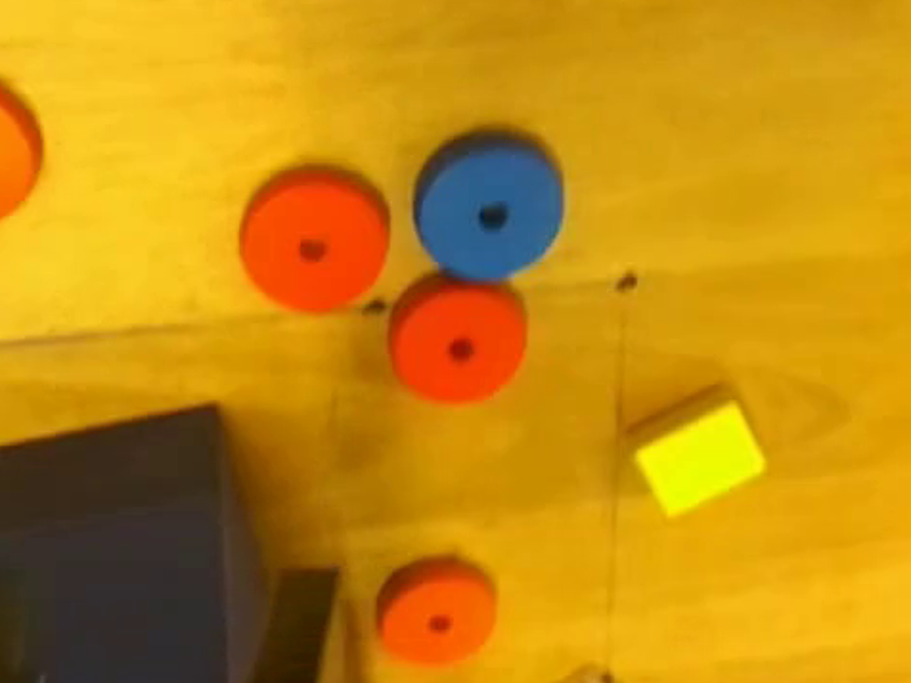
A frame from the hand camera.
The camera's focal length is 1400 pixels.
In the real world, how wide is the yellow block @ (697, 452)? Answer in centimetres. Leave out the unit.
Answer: 3.5
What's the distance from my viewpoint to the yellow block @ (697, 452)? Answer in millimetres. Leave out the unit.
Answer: 403
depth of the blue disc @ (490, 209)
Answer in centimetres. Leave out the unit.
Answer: 35.5
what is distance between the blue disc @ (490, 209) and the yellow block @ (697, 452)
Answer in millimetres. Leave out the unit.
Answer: 99
